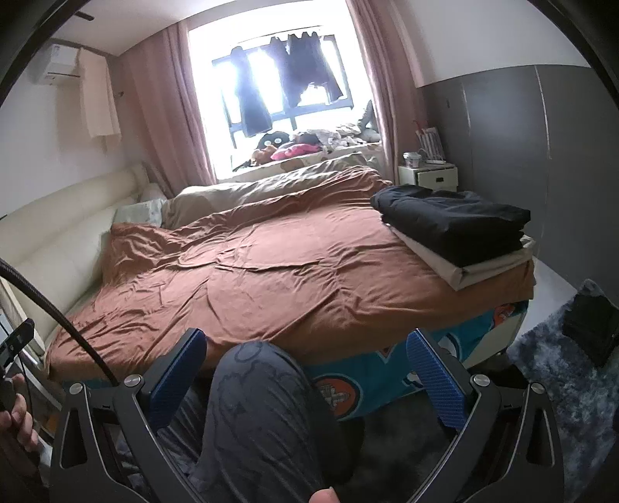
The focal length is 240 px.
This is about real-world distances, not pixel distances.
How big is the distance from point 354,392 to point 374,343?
140 mm

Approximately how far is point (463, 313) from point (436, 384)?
39.1cm

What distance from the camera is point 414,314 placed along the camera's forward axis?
14.87 inches

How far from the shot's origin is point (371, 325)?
37.8 centimetres

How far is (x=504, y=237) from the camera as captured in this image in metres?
0.354

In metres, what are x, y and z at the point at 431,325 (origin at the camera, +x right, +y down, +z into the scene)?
(0.225, 0.117, 0.385)

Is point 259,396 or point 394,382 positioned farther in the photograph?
point 394,382

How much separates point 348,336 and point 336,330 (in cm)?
2.2

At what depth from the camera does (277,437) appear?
0.195m

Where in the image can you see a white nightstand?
[430, 176]

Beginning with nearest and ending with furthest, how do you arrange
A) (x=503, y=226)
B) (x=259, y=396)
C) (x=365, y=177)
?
(x=259, y=396) < (x=503, y=226) < (x=365, y=177)

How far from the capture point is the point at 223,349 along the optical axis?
37.4 centimetres

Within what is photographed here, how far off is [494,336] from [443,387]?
0.560 meters

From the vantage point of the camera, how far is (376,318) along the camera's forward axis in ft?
1.250

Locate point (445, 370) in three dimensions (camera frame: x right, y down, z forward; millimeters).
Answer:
(58, 45, 80)

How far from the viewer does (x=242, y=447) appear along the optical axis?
6.99 inches

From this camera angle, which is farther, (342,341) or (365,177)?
(365,177)

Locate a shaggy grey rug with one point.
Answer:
[557,368]

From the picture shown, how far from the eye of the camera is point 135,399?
0.062m
